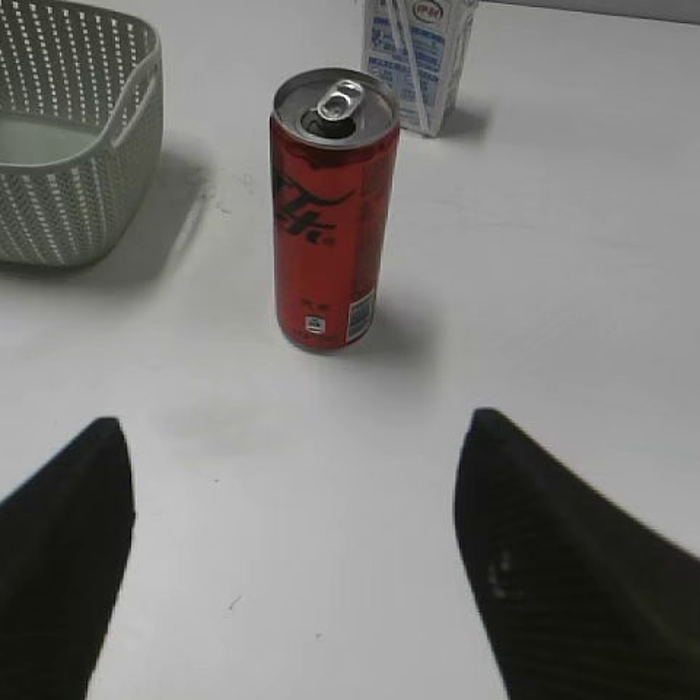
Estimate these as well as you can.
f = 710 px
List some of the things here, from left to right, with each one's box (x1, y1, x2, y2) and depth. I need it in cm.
- red soda can: [270, 69, 400, 350]; 29.1 cm
- white drink carton: [362, 0, 478, 136]; 46.4 cm

